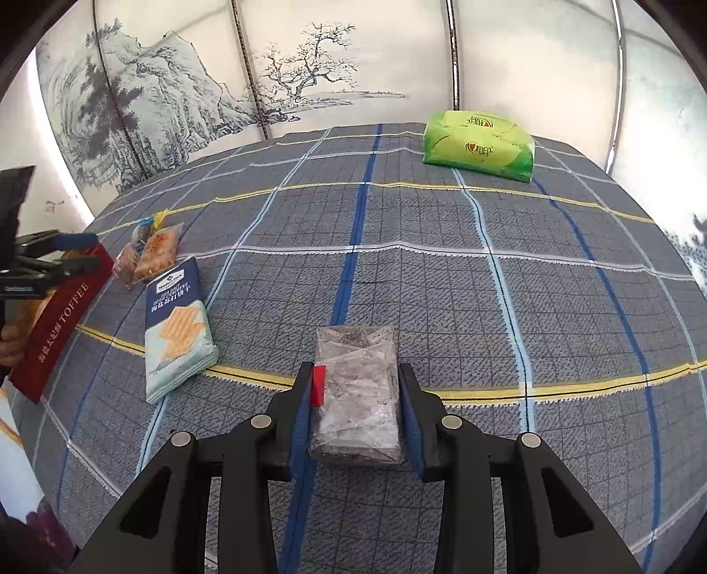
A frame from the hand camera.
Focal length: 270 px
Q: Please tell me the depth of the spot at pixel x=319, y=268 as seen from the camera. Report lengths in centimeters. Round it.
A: around 19 centimeters
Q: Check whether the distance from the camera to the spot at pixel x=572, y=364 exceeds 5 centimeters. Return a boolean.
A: true
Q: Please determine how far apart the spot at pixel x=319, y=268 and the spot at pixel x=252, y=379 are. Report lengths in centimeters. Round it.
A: around 9 centimeters
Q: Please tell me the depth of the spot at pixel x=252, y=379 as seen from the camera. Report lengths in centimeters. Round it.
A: around 14 centimeters
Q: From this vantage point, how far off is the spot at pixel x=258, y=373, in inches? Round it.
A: around 6 inches
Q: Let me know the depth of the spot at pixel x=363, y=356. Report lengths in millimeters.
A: around 110 millimeters
